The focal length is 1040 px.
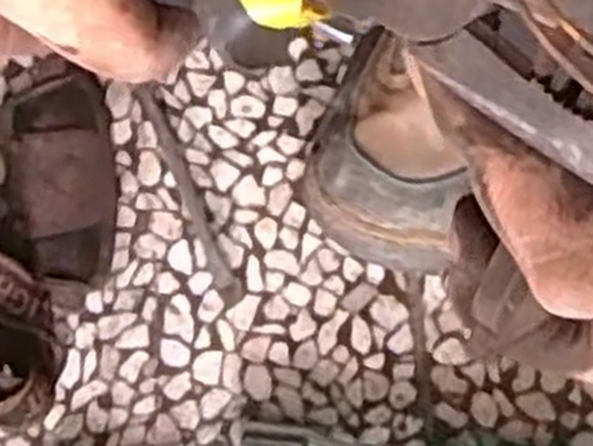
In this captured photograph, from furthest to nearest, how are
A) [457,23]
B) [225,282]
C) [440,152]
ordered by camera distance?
[225,282] → [440,152] → [457,23]

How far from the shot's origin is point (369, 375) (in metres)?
0.426

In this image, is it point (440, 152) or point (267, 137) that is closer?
point (440, 152)

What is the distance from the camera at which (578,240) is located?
0.478 feet

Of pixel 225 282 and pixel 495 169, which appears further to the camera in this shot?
pixel 225 282

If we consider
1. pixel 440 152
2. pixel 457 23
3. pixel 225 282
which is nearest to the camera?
pixel 457 23

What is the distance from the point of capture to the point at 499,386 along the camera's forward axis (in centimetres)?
42.0

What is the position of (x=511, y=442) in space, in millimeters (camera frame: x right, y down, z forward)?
(87, 89, 415)

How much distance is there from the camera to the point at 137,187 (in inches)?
17.94

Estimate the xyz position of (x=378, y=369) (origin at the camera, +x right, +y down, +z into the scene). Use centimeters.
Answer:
(3.4, 6.0, 42.7)

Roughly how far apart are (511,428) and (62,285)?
19.3 centimetres

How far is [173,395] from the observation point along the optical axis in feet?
1.408

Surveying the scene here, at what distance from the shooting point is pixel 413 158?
0.402 metres

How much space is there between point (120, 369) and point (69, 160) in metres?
0.092

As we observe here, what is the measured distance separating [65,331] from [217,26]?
11.85 inches

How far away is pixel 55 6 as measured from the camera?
0.524ft

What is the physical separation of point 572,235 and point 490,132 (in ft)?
0.063

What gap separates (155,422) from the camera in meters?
0.426

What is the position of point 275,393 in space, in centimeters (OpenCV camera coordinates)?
(-0.8, 7.0, 42.7)

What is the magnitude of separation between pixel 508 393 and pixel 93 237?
18.4 centimetres

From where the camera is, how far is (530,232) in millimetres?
149
